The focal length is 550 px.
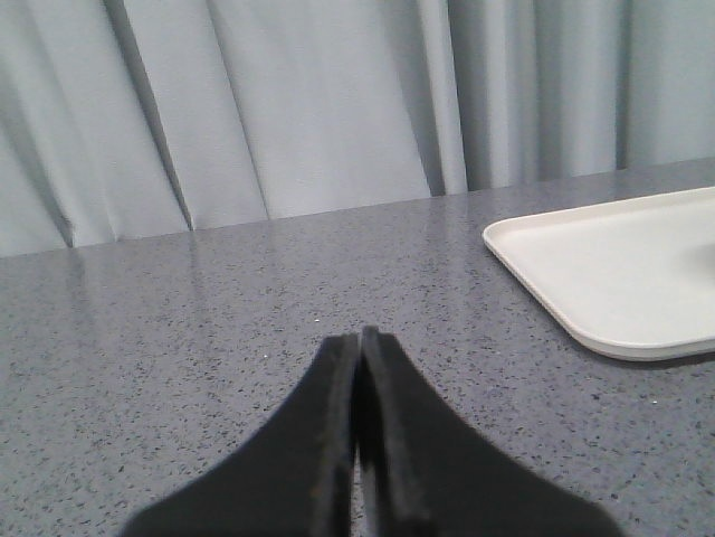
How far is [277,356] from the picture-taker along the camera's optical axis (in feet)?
1.085

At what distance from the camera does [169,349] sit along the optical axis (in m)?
0.359

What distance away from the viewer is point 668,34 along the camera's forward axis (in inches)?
23.22

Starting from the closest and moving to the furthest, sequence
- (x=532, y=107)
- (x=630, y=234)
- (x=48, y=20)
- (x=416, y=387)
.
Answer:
(x=416, y=387) < (x=630, y=234) < (x=48, y=20) < (x=532, y=107)

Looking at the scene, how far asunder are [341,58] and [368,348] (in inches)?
19.75

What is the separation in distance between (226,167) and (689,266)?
17.49 inches

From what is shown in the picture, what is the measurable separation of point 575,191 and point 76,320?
47.7 cm

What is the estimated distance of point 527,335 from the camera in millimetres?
314

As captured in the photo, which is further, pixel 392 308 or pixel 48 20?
pixel 48 20

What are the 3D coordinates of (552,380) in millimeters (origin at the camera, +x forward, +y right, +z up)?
(270, 95, -67)

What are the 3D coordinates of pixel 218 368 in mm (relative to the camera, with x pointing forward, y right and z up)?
(326, -83, -74)

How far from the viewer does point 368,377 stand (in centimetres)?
10.2

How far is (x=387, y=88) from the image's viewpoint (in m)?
0.576

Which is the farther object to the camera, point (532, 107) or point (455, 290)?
point (532, 107)

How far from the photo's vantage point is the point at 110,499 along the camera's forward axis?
0.236 metres

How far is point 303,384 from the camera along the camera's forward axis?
94 millimetres

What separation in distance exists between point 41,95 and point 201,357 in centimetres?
38.5
